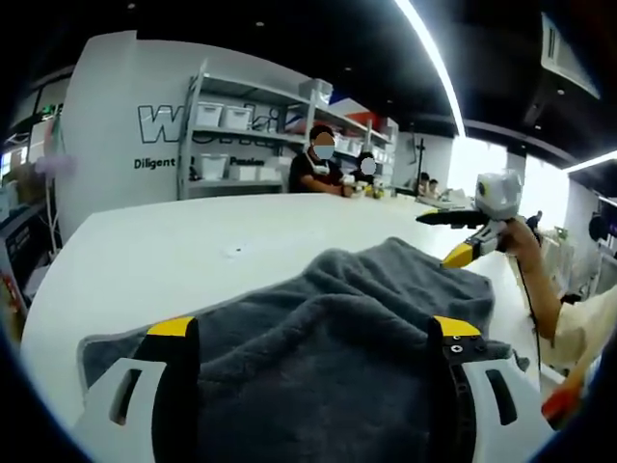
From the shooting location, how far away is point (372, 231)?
65.7cm

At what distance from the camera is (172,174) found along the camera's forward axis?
77.39 inches

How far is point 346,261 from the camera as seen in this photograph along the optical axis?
1.229 ft

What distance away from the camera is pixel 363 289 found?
29.2 centimetres

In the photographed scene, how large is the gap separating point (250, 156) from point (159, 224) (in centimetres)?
248.7

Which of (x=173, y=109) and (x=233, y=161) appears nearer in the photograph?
(x=173, y=109)

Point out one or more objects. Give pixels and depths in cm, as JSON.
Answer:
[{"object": "towel", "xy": [329, 347], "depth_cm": 18.9}, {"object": "table", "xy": [193, 241], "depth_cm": 40.6}]

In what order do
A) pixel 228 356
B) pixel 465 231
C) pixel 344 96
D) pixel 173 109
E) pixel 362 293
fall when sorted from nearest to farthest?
1. pixel 228 356
2. pixel 362 293
3. pixel 465 231
4. pixel 173 109
5. pixel 344 96

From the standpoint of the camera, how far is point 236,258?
0.365 m

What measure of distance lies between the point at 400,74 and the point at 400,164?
3.180 metres

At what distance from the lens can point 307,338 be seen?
0.193 m

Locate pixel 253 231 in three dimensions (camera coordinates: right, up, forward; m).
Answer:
(-0.156, 0.000, 0.524)

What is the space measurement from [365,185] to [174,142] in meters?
2.186

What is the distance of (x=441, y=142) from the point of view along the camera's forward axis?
499.8 cm

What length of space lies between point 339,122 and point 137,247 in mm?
3671

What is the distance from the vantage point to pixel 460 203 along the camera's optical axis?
2.880m

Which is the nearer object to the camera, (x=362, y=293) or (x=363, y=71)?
(x=362, y=293)

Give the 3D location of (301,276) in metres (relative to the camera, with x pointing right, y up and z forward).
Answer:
(-0.018, -0.073, 0.324)
